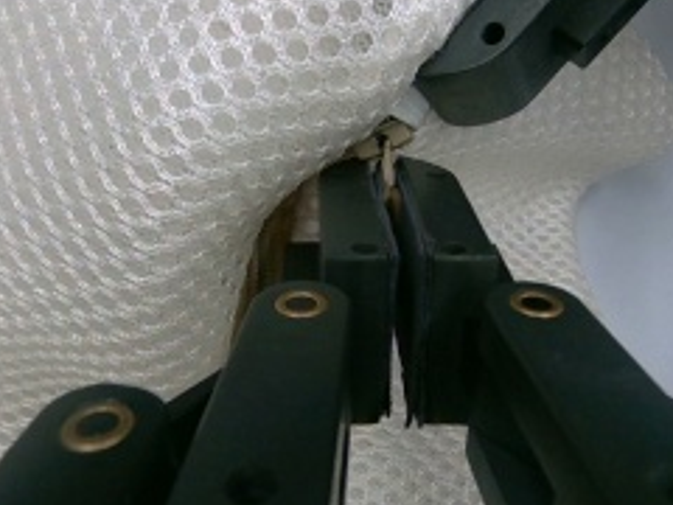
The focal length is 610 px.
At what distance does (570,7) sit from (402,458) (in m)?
0.091

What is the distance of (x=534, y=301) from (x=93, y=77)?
7.9cm

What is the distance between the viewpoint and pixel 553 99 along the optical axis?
0.136 metres

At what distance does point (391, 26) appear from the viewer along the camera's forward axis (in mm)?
100

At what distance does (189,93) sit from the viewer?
0.098m

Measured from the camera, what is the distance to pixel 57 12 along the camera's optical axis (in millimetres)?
104

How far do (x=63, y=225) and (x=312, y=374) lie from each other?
68 mm

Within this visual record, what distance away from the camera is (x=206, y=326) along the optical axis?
0.371 ft

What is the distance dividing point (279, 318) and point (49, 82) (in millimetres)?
66

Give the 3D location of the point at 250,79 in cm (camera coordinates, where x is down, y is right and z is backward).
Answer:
(-2.8, -1.4, -9.8)

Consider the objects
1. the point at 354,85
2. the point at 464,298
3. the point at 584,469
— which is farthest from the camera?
the point at 354,85

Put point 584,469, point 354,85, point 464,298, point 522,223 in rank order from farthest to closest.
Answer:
point 522,223, point 354,85, point 464,298, point 584,469

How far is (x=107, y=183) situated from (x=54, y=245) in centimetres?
1.8

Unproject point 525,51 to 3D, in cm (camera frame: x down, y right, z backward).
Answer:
(-3.5, 3.3, -10.4)

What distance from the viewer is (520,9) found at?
10.2 centimetres

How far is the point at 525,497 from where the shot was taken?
68 mm

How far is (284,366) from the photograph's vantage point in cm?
6.4

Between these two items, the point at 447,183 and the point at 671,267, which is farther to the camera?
the point at 671,267

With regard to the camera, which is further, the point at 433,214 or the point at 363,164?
the point at 363,164

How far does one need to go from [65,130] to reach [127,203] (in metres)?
0.017

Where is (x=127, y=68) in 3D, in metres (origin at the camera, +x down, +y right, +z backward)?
(-0.030, -0.034, -0.100)

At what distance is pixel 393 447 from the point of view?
12.7 cm

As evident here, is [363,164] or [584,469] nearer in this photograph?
[584,469]
